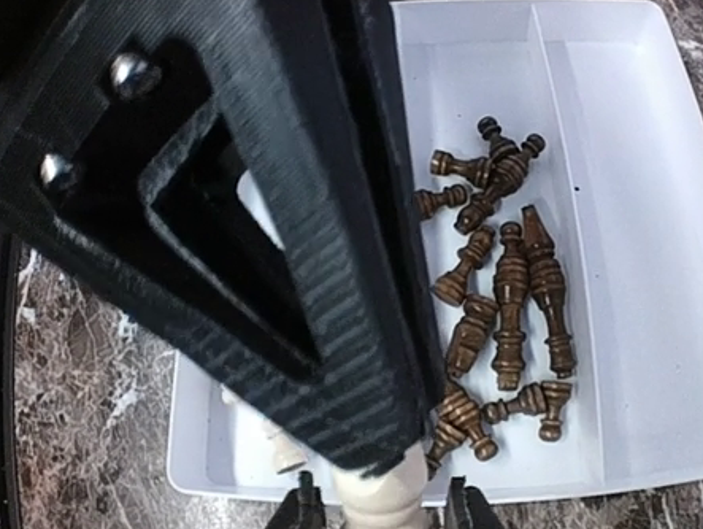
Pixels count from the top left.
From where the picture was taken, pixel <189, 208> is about 9.3 cm away.
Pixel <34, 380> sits 28.2 cm from the camera.
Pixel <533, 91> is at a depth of 29.3 cm.
